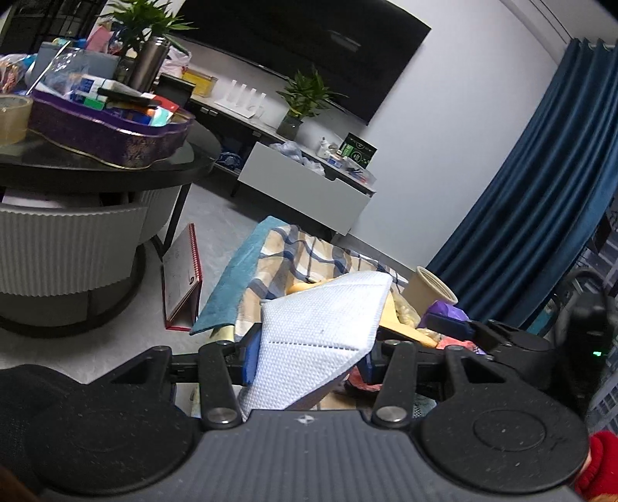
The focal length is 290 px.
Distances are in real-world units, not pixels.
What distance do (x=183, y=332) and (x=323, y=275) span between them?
45.2 cm

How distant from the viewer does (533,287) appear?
3.345ft

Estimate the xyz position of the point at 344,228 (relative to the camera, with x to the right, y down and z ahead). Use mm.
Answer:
(187, -175, 1446)

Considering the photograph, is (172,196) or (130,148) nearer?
(130,148)

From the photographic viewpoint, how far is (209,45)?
128.6 cm

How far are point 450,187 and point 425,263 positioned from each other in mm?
621

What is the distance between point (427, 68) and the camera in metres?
1.402

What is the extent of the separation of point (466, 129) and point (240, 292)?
1.923 metres

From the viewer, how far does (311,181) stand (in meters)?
1.325

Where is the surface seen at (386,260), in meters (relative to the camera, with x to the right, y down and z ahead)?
(0.579, -0.022, 2.062)

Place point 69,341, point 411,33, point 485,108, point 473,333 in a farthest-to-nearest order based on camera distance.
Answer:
point 485,108 > point 411,33 > point 69,341 > point 473,333

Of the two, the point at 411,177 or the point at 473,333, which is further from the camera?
the point at 411,177

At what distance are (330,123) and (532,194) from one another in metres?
1.277

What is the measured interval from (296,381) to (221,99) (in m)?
1.766

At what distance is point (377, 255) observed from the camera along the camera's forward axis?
6.686 ft

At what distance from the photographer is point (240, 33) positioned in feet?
4.131

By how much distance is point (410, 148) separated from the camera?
166.9 centimetres

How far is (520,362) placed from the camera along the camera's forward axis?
0.590 ft

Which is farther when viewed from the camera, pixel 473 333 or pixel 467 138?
pixel 467 138

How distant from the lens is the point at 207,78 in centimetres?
130.2

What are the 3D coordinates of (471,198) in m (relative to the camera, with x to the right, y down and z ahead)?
(1.178, -0.464, 1.789)

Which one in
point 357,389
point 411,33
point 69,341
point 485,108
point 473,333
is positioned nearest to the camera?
point 473,333

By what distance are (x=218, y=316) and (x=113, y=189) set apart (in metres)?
0.222
